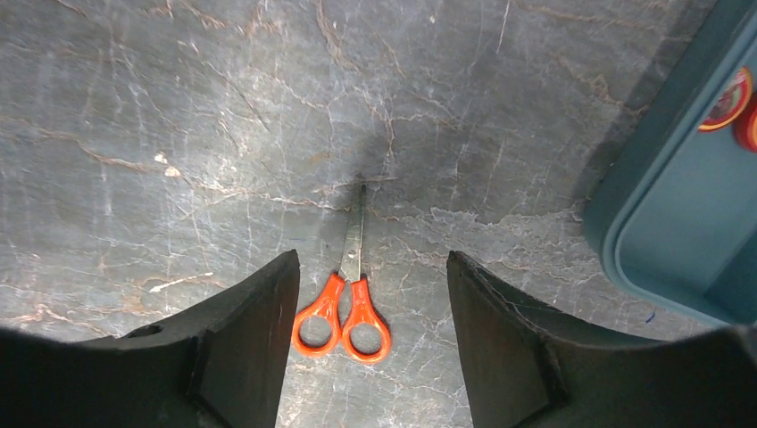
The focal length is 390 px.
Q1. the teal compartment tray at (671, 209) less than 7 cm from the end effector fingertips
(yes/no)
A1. no

